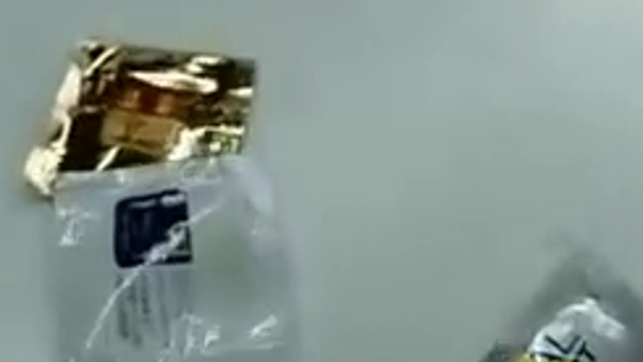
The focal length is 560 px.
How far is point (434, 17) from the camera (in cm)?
21.1
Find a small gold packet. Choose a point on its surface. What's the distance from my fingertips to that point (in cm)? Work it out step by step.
Where the fingertips would meet: pixel (247, 336), depth ~ 12.4 cm
Small gold packet: pixel (132, 103), depth ~ 18.0 cm
Forward = object depth - fingertip depth = 18.0 - 12.4 = 5.6 cm
Right of the fingertips ~ -3.9 cm
Down from the fingertips ~ -5.7 cm
Total distance = sqrt(forward**2 + right**2 + down**2) = sqrt(5.6**2 + (-3.9)**2 + (-5.7)**2) = 8.9 cm
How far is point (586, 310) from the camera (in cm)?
14.2
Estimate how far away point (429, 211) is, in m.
0.164
